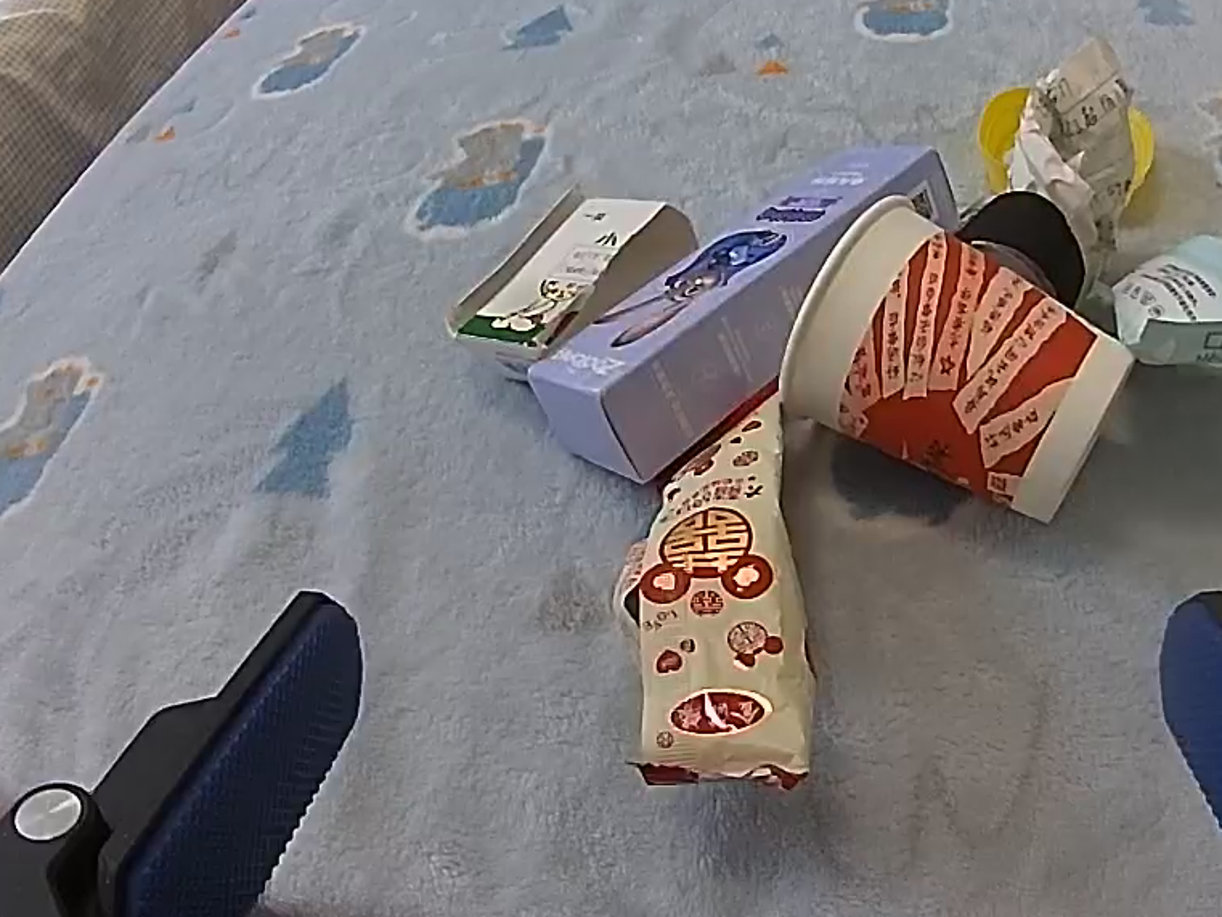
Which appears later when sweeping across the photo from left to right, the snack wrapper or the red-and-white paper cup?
the red-and-white paper cup
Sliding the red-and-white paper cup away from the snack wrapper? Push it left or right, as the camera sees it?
right
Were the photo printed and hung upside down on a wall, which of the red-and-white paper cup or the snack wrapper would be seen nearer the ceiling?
the snack wrapper
